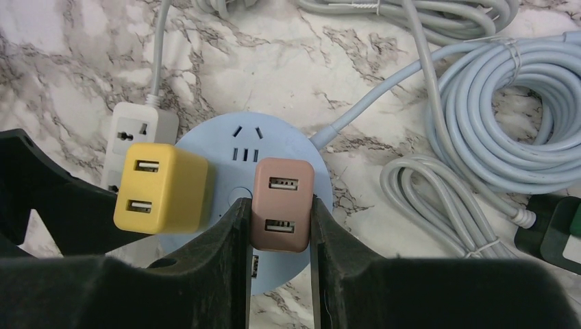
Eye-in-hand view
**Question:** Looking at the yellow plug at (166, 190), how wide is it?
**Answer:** Approx. 47 millimeters.

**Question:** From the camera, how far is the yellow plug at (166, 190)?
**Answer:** Approx. 129 millimeters.

